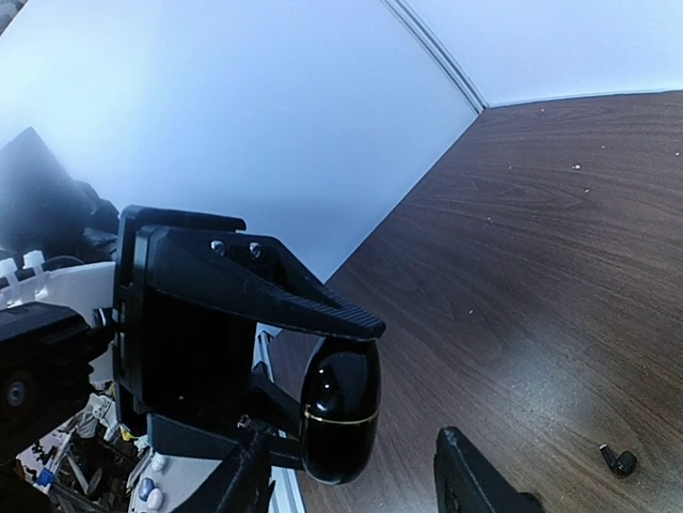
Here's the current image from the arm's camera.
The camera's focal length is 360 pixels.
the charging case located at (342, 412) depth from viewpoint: 8.8 cm
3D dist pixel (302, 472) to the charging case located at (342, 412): 37.4 cm
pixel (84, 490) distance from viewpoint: 226.6 cm
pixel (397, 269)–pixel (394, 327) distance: 11.6 cm
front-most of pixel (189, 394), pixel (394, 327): Pixel (189, 394)
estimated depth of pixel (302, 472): 38.3 cm
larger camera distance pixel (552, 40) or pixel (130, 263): Pixel (552, 40)
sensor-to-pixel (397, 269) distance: 55.3 cm
